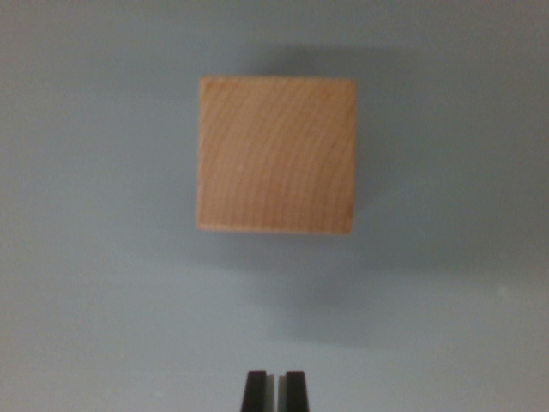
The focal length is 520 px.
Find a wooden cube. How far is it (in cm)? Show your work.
Location: (276, 154)
Endpoints: (198, 152), (355, 156)
Size in the image = √((355 − 198)² + (156 − 152)²) = 157 px
True size ≈ 4.4 cm
Distance from the camera = focal length × true size / size in the image = 520 × 4.4 / 157 = 14.6 cm
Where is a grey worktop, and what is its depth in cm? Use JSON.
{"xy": [94, 283], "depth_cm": 19.0}
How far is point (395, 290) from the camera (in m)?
0.19
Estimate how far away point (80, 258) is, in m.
0.19
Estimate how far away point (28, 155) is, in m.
0.19
